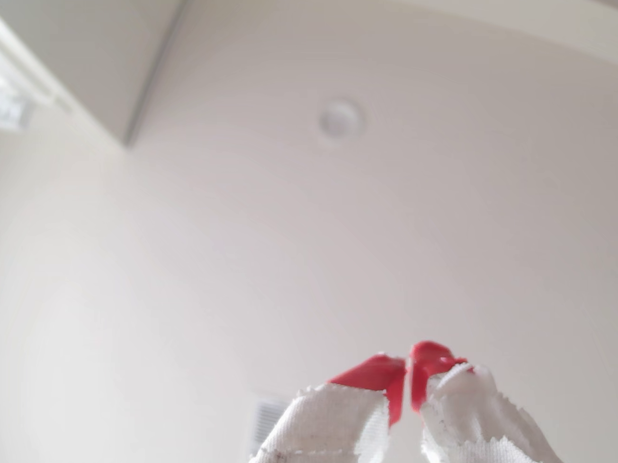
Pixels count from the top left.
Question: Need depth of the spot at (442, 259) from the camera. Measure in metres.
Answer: about 0.867 metres

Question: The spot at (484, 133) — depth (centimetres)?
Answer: about 89.4 centimetres

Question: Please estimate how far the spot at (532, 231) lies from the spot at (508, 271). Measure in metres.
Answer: about 0.076 metres

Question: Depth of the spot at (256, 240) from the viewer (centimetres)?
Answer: about 87.8 centimetres

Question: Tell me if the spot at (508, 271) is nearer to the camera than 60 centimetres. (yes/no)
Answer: no

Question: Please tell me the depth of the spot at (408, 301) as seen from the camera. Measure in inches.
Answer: about 33.8 inches

